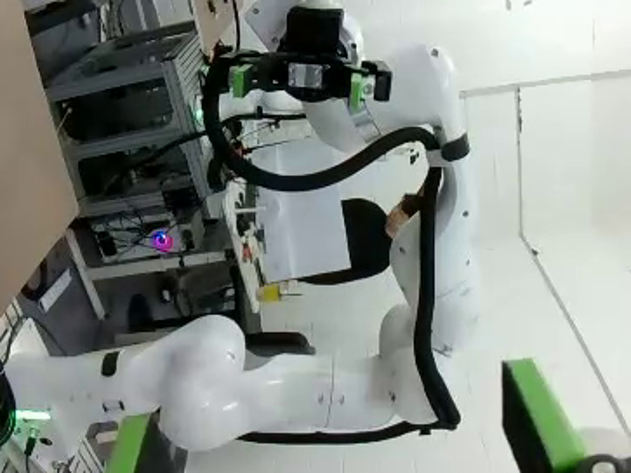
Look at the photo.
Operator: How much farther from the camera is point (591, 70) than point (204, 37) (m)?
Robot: Along the optical axis, point (591, 70) is offset behind point (204, 37) by 1.41 m.
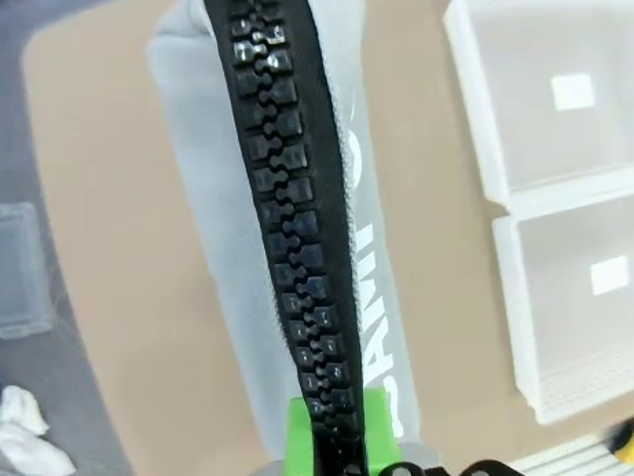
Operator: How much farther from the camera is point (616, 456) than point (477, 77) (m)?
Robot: Along the optical axis, point (616, 456) is offset behind point (477, 77) by 0.18 m.
